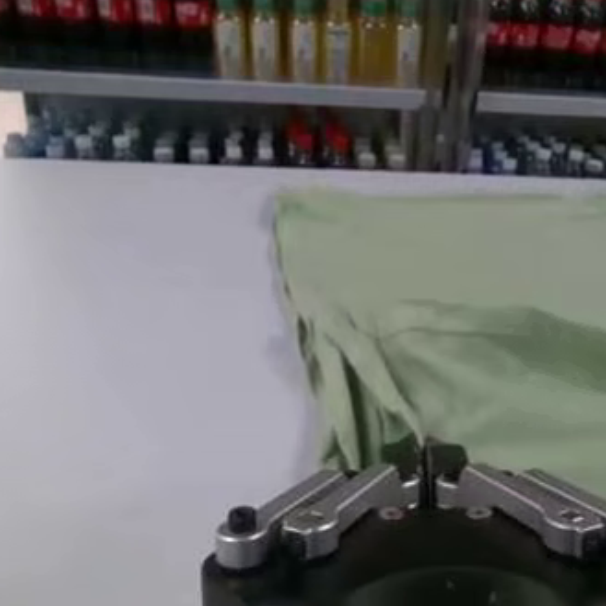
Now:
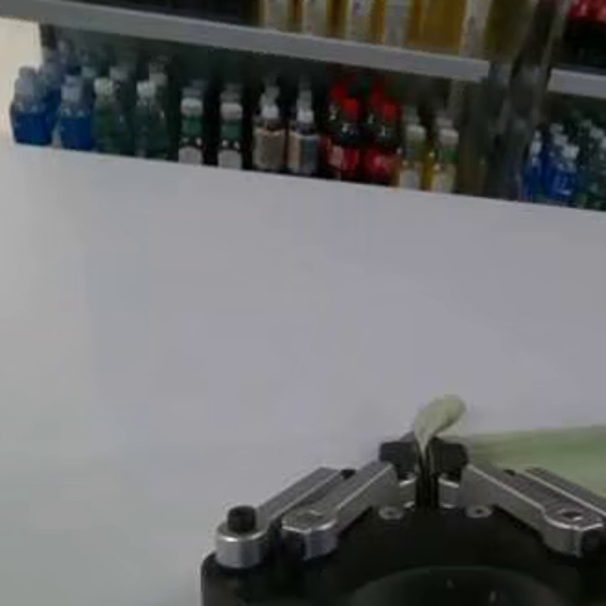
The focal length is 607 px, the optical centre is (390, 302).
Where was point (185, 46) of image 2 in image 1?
[154, 102]
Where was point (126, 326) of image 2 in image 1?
[91, 252]
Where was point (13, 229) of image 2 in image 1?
[9, 205]
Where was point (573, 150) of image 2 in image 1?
[512, 162]
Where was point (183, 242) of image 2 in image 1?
[136, 207]
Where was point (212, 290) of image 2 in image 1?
[155, 231]
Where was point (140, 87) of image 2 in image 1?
[116, 140]
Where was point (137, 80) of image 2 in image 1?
[113, 134]
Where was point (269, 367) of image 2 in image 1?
[193, 268]
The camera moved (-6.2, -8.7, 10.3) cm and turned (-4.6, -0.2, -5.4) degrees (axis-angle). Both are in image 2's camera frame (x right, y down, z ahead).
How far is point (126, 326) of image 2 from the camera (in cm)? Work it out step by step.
Match in image 1: (91, 252)
Lens distortion: small
Without the rotation = (91, 252) rotated by (4.6, 0.2, 5.4) degrees = (99, 174)
Shift in y = 174 - 326 = -152 px
Pixels from centre = 174 - 302 = -128 px
Depth = (focal length · move down - pixels from centre · move ahead) / shift = (607 · (-8.7) - (-128) · 10.3) / (-152) = (-5280.9 - (-1318.4)) / (-152) = -3962.5 / (-152) = 26.1 cm
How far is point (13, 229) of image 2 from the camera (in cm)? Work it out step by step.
Match in image 1: (9, 205)
Lens distortion: small
Without the rotation = (9, 205) rotated by (4.6, 0.2, 5.4) degrees = (18, 118)
Shift in y = 118 - 229 = -111 px
Pixels from centre = 118 - 302 = -184 px
Depth = (focal length · move down - pixels from centre · move ahead) / shift = (607 · (-8.7) - (-184) · 10.3) / (-111) = (-5280.9 - (-1895.2)) / (-111) = -3385.7 / (-111) = 30.5 cm
